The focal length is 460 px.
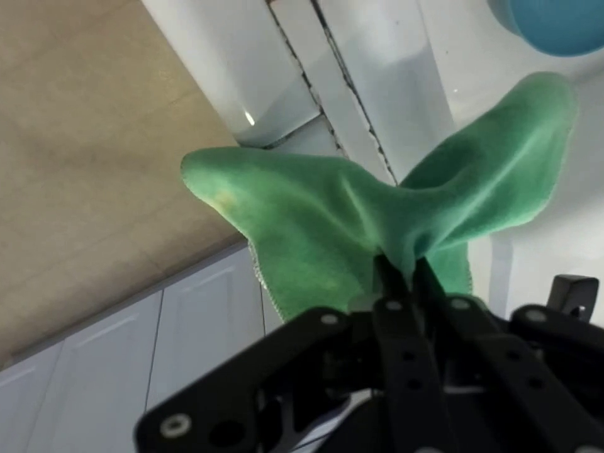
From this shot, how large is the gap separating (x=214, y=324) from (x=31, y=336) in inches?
28.65

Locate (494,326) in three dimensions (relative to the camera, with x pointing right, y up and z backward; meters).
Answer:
(0.049, -0.026, -0.115)

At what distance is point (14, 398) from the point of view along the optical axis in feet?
4.201

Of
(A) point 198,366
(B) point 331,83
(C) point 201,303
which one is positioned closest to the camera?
(B) point 331,83

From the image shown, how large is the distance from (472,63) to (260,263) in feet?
1.024

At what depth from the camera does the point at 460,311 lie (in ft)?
0.402

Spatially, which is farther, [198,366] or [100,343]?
[100,343]

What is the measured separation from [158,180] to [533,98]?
3.689 feet

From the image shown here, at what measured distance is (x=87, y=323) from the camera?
1437 mm

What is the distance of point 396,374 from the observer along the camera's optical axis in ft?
0.298

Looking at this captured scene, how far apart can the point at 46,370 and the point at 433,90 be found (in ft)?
4.615

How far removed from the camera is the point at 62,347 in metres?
1.347

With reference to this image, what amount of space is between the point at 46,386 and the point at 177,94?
2.751ft

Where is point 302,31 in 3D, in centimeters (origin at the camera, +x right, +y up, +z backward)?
(0.0, 7.8, -18.4)

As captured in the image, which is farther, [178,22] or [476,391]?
[178,22]

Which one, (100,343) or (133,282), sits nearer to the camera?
(100,343)

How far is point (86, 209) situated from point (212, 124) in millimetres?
410

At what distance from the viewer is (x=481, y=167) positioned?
0.154 m

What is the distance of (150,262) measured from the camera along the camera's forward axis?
1.340 meters

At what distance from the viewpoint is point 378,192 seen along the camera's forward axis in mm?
158

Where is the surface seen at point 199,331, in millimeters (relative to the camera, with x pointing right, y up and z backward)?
(-242, -251, -1105)

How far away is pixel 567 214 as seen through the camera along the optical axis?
0.320 meters

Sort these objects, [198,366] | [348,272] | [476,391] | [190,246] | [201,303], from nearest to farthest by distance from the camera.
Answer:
[476,391] < [348,272] < [198,366] < [201,303] < [190,246]
